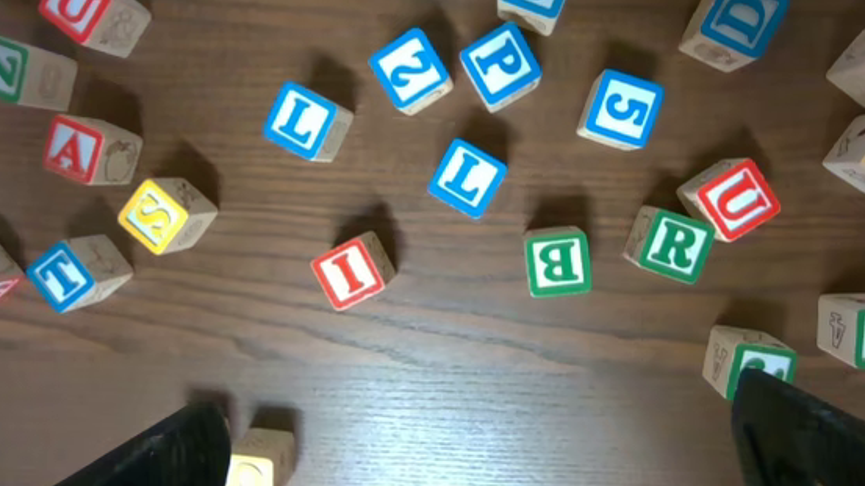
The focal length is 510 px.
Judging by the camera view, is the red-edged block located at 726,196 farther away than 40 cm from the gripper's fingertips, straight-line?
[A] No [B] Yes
A

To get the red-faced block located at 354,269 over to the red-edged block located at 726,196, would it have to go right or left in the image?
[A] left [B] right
B

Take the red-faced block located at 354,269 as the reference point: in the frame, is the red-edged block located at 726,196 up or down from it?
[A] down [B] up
B

